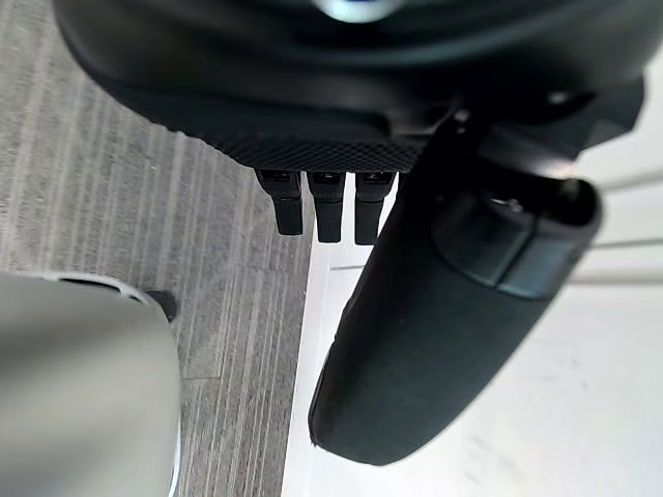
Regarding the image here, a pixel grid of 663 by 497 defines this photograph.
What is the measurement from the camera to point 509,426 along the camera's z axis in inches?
10.39

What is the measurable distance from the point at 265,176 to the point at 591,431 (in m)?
0.269

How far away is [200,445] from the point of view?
56.7cm

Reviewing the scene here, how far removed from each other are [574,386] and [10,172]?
739 mm

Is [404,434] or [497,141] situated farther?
[404,434]

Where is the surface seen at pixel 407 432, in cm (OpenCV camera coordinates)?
(1.3, 3.7, 6.8)

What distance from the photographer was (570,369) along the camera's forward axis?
0.231m

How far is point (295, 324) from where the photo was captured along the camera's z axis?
665 millimetres

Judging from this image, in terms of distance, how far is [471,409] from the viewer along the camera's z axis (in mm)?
297

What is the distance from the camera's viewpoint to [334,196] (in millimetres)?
152

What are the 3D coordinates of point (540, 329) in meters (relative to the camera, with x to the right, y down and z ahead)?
(0.158, 0.054, 0.254)

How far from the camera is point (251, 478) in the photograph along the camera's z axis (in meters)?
0.610

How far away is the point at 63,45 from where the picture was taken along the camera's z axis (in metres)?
0.475

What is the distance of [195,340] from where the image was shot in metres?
0.568

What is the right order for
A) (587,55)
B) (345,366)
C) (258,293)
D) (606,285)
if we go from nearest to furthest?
(587,55)
(345,366)
(606,285)
(258,293)

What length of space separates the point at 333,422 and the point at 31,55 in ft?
2.341

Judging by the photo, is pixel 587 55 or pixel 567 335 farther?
pixel 567 335

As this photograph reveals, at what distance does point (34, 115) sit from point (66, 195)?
12.7 cm

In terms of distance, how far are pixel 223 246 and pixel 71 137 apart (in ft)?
0.928

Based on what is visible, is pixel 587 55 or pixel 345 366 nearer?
pixel 587 55

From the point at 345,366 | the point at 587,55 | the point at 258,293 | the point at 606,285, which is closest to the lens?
the point at 587,55

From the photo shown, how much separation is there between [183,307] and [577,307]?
0.573m

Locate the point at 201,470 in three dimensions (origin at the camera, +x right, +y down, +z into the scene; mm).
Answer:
(-270, 383, 567)
